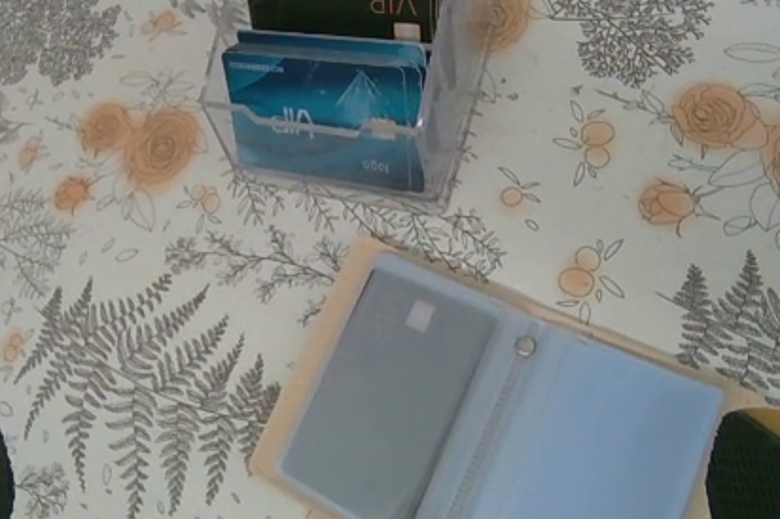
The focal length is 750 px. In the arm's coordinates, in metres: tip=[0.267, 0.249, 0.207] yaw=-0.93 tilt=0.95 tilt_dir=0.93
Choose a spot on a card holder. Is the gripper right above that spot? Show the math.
Card holder: pixel (582, 483)
Going straight down, the gripper lands at: (562, 493)
Offset right in the picture ≈ 0.007 m
Offset up in the picture ≈ 0.003 m
Picture right, in the arm's axes = (cos(yaw), sin(yaw)) = (cos(-0.93), sin(-0.93)) = (0.598, -0.802)
Picture up, in the arm's axes = (-sin(yaw), cos(yaw)) = (0.802, 0.598)
Move = offset right × picture right + offset up × picture up = 0.007 × (0.598, -0.802) + 0.003 × (0.802, 0.598) = (0.007, -0.004) m
New position = tip + move = (0.267, 0.249) + (0.007, -0.004) = (0.274, 0.245) m
Length of the move = √(0.007² + (-0.004)²) = 0.008 m
Lined up (within 0.02 m)? 0.008 < 0.02, so yes
